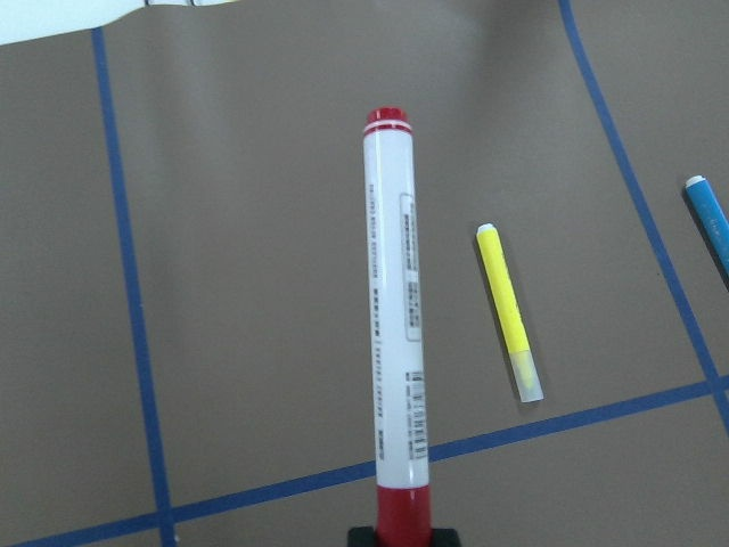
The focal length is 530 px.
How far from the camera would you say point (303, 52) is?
17.69 inches

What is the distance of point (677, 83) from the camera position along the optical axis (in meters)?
0.448

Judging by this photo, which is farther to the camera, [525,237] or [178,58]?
[178,58]

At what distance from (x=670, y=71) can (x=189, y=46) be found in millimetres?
411

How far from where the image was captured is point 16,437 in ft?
1.217

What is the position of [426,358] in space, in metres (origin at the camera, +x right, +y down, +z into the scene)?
(0.045, 0.061, 0.387)

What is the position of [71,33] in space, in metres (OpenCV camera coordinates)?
(-0.252, -0.208, 0.452)

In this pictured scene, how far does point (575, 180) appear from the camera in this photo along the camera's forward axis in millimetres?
424

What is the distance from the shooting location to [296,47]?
1.479 ft

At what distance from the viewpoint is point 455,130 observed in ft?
1.424

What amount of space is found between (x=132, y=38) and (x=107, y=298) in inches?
8.92

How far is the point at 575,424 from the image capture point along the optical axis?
0.377 metres

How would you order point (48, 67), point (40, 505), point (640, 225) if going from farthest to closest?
point (48, 67), point (640, 225), point (40, 505)

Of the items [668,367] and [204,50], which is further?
[204,50]

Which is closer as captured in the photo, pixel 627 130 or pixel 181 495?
pixel 181 495

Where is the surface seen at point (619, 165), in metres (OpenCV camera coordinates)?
(0.206, -0.089, 0.428)

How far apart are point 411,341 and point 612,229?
0.328 metres

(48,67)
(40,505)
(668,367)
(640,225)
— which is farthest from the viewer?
(48,67)

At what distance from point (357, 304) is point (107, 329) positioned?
0.608 feet

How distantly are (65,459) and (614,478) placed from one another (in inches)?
15.09

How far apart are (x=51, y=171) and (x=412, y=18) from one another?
1.068 ft

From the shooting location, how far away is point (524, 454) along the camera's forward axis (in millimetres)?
371

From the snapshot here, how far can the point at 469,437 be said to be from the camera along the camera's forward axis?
374 millimetres
